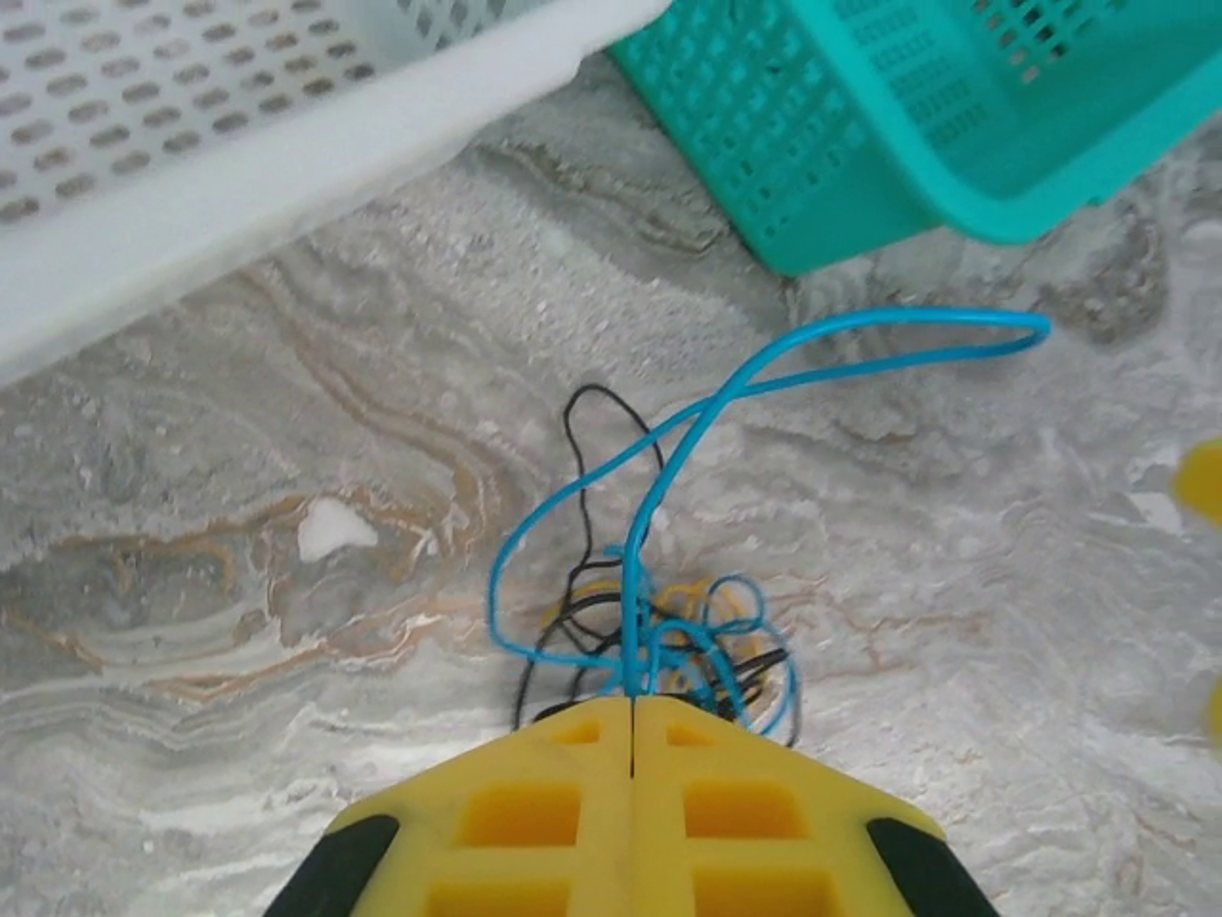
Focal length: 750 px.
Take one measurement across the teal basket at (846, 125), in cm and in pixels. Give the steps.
Real size ≈ 16.8 cm
Edge pixels: (674, 137), (1180, 137)
Apparent size = 1180 - 674 = 506 px
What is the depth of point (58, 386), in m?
0.20
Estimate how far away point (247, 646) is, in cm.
20.3
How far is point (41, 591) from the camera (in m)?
0.19
